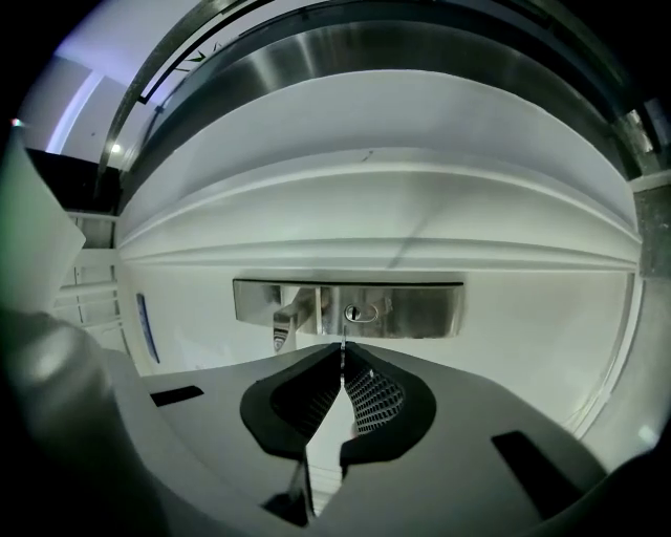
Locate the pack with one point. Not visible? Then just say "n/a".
n/a
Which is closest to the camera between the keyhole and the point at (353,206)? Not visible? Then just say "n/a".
the point at (353,206)
